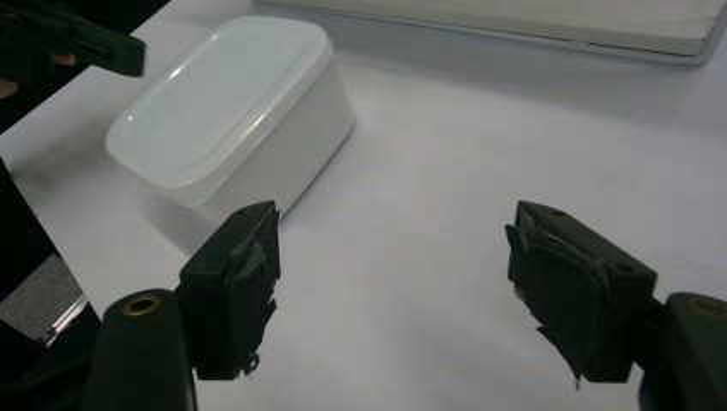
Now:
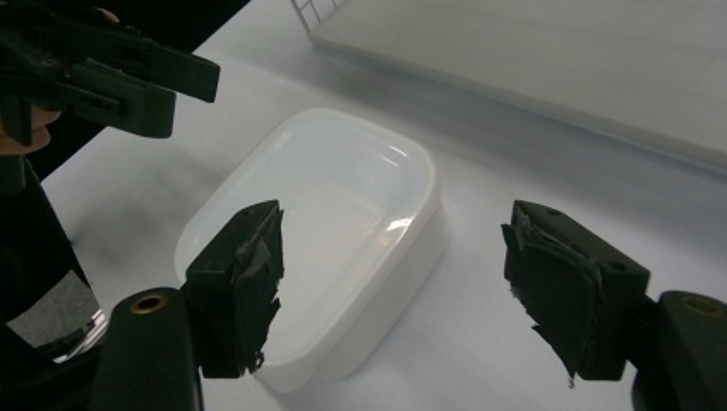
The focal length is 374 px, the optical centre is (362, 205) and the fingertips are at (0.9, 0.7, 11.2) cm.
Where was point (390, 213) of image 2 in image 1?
[285, 72]
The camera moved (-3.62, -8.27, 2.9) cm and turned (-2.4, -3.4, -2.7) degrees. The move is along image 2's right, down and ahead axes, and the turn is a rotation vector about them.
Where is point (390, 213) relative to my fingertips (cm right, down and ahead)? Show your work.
In image 1: (285, 72)
Lens distortion: small
With the camera's turn undone = (285, 72) rotated by (2.4, 3.4, 2.7) degrees = (314, 53)
Parallax in y = 53 − 213 = -160 px
Pixels from centre = 53 − 205 = -152 px
Depth = (focal length × move down − pixels from centre × move ahead) / parallax = (374 × (-8.27) − (-152) × 2.9) / (-160) = (-3092.98 − (-440.8)) / (-160) = -2652.18 / (-160) = 16.6 cm
Right of the camera = (x − centre x) × depth / focal length = (390 − 362) × 16.6 / 374 = 1.2 cm
Down from the camera = (y − centre y) × depth / focal length = (213 − 205) × 16.6 / 374 = 0.4 cm
From the fingertips = (right, down, depth) − fingertips = (1.2, 0.4, 16.6) − (0.9, 0.7, 11.2) = (0.3, -0.3, 5.4) cm
Would closing now pinch that exact spot? no
